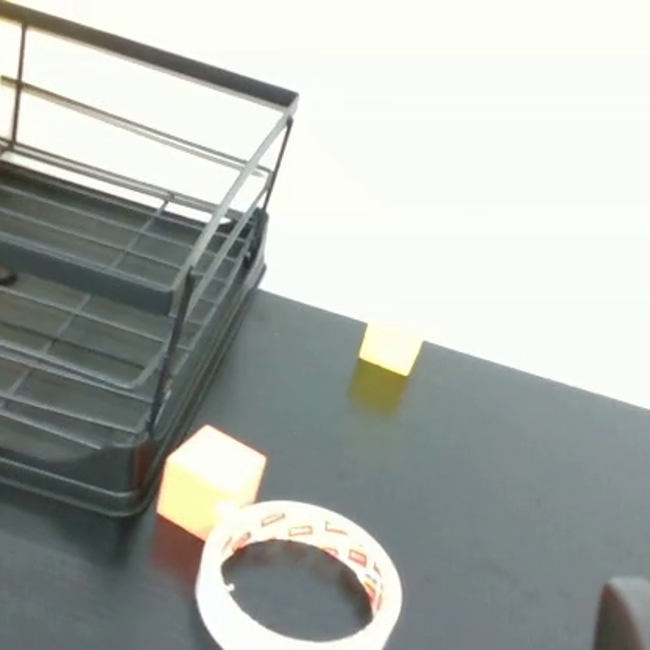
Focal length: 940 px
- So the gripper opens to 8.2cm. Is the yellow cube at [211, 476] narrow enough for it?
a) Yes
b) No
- a) Yes
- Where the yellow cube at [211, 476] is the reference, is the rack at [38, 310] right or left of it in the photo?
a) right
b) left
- b) left
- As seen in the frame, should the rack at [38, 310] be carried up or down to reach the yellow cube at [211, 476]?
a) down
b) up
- a) down
